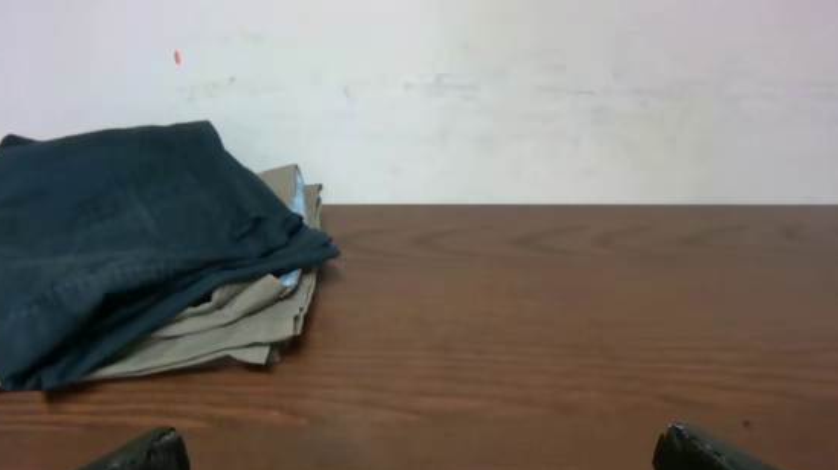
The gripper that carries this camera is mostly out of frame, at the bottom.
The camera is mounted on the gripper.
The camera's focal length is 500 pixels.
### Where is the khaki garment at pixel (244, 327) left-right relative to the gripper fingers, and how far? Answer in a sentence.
The sideways correction needed to align the end effector with the khaki garment at pixel (244, 327) is 12.6 cm left.

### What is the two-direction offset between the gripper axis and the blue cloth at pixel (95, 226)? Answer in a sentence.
To center the blue cloth at pixel (95, 226) on the tool axis, the gripper moves 26.7 cm left and 6.8 cm down.

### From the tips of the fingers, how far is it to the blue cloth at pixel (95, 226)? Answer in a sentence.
From the fingertips, the distance to the blue cloth at pixel (95, 226) comes to 41.1 cm.

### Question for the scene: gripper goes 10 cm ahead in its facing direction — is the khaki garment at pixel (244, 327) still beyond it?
Yes.

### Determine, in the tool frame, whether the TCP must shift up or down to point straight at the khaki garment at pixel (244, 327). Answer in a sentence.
In the gripper's own frame, the vertical direction toward the khaki garment at pixel (244, 327) is down.

